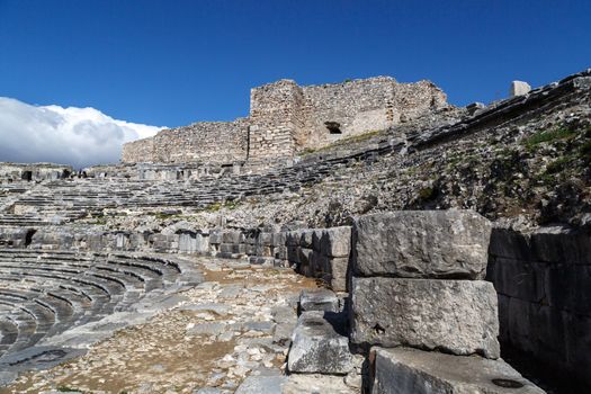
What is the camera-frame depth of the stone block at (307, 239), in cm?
772.3
